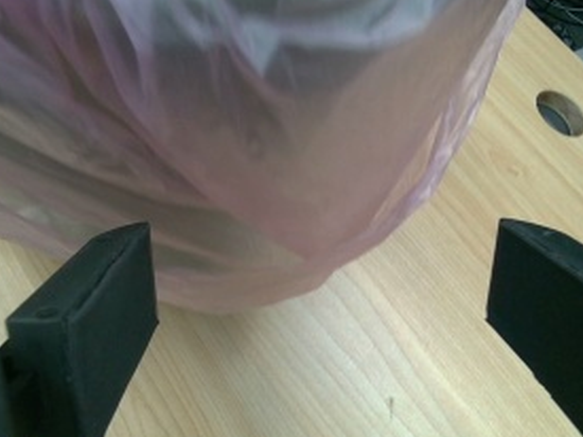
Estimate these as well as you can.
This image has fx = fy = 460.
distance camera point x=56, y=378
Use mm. It's 61 mm away.
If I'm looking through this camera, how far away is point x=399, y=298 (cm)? Close to 27.5 cm.
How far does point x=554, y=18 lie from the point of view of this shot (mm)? Estimated at 1639 mm.
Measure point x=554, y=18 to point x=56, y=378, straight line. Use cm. About 199.3 cm apart.
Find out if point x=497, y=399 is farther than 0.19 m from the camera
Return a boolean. True
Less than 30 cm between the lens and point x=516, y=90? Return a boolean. False
